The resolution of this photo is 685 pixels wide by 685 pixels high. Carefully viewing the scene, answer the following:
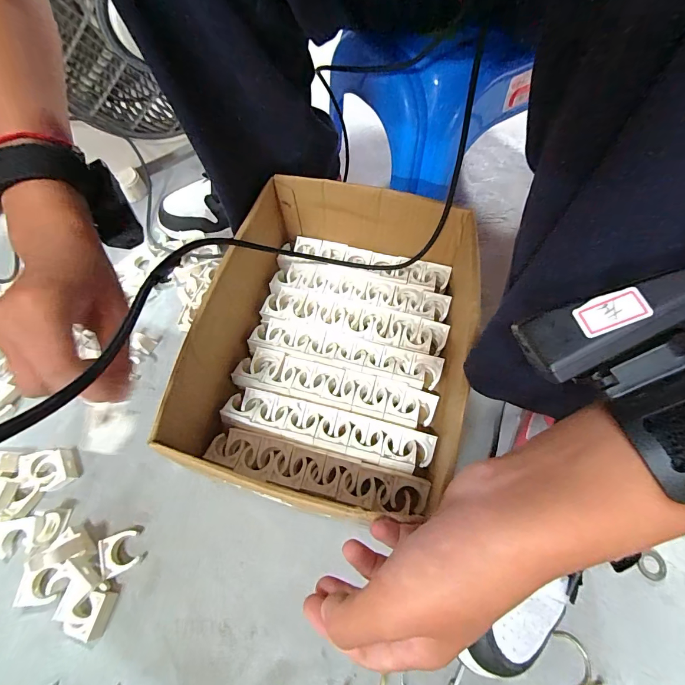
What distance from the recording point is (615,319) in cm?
14.5

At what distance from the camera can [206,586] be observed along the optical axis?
320mm

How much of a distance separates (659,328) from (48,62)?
40.1 centimetres

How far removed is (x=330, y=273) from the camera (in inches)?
17.07

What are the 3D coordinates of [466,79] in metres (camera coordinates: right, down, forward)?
(0.125, -0.266, 0.365)

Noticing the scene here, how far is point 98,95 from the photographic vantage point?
45.3 cm

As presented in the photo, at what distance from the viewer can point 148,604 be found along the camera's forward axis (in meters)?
0.32

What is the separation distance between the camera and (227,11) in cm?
21.5

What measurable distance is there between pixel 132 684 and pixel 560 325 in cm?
41.2

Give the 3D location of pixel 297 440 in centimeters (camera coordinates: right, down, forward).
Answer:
(-4.2, 9.3, 34.5)

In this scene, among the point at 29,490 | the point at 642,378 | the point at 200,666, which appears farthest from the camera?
the point at 29,490

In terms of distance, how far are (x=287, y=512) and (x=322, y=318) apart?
0.661ft

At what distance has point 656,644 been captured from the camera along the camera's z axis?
299 millimetres

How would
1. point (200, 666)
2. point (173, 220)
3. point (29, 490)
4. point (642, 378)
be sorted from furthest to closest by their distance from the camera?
point (173, 220), point (29, 490), point (200, 666), point (642, 378)

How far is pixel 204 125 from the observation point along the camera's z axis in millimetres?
263

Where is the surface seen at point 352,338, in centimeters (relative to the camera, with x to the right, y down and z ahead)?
(1.1, -0.5, 39.9)

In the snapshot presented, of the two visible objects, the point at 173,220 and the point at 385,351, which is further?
the point at 173,220

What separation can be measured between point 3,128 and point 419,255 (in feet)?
1.17

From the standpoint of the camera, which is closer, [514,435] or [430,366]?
[514,435]

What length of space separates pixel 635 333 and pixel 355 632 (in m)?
0.17

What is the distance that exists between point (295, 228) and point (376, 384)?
219mm

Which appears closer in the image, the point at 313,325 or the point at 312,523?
the point at 312,523

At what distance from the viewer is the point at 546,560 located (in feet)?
0.42
